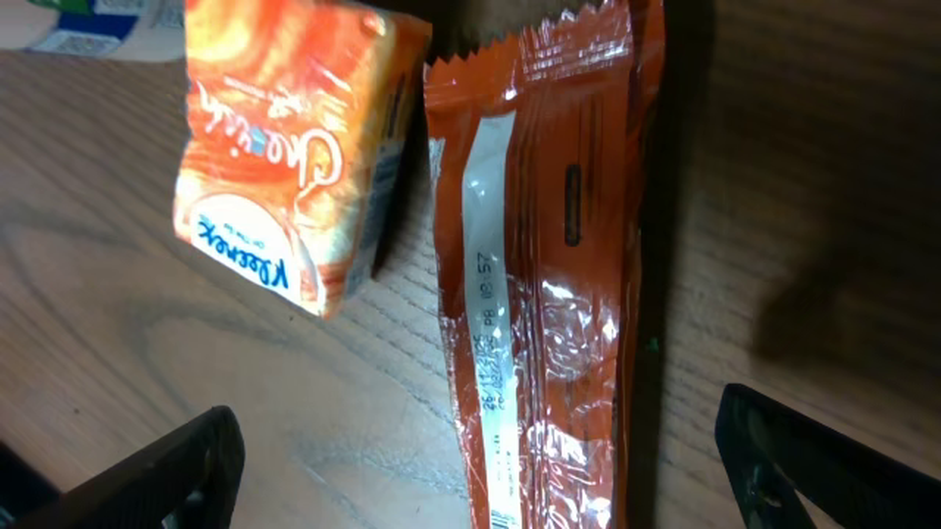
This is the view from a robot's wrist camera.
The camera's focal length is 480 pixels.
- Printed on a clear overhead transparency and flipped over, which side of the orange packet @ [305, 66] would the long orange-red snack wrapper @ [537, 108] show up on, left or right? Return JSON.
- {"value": "left"}
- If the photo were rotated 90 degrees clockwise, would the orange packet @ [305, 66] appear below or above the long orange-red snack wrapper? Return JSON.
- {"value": "above"}
